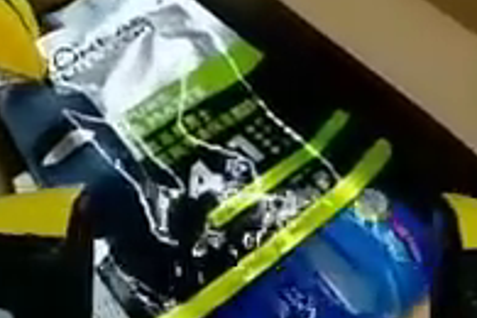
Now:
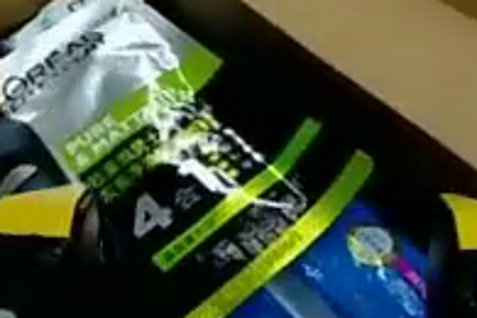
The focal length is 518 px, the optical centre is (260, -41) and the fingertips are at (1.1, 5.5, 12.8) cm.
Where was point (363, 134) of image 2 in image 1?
[378, 120]
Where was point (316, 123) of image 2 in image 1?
[345, 113]
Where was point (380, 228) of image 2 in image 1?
[379, 192]
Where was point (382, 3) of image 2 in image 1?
[388, 7]
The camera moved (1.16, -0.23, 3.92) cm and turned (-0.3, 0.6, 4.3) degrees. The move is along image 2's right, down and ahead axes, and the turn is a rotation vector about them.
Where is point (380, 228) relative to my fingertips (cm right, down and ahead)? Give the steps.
In image 1: (379, 192)
Lens distortion: too large to triangulate
Depth by eye ~ 14.0 cm
Right of the camera ~ 3.6 cm
Down from the camera ~ 8.2 cm
Offset = (right, down, depth) - fingertips = (3.6, 8.2, 14.0) - (1.1, 5.5, 12.8) = (2.5, 2.7, 1.2) cm
Between the fingers? no
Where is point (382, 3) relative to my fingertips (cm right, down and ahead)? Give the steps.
In image 1: (388, 7)
Lens distortion: small
Corrected for the turn = (388, 7) rotated by (0.3, -0.6, -4.3) degrees = (385, -5)
Parallax in y = -5 - 3 = -8 px, too small to triangulate
Depth by eye ~ 27.4 cm
Right of the camera ~ 6.6 cm
Down from the camera ~ 2.4 cm
Offset = (right, down, depth) - fingertips = (6.6, 2.4, 27.4) - (1.1, 5.5, 12.8) = (5.5, -3.1, 14.6) cm
Between the fingers? no
